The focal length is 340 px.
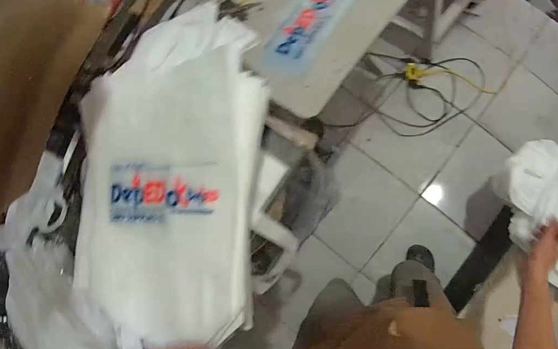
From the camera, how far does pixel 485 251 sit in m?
0.99

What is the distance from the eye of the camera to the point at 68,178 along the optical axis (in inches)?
35.03

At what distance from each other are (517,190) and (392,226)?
2.015 ft

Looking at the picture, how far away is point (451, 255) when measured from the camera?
1.11 metres

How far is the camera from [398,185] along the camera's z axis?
1240 millimetres

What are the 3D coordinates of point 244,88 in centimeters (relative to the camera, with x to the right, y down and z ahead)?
(-4.8, -11.6, 44.4)

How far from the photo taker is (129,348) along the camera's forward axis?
1.762ft

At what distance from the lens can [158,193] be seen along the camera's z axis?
0.50m

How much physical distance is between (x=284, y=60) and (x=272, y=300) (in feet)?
3.44

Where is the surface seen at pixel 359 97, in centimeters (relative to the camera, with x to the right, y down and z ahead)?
(31.3, -31.8, 131.7)

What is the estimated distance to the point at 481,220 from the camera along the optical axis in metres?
1.08

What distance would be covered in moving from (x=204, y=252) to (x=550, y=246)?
586 mm

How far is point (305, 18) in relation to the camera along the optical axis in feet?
2.20

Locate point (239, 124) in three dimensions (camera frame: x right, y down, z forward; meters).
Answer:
(-0.054, -0.067, 0.448)

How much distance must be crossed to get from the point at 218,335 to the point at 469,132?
46.54 inches

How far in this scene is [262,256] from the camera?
0.91 meters
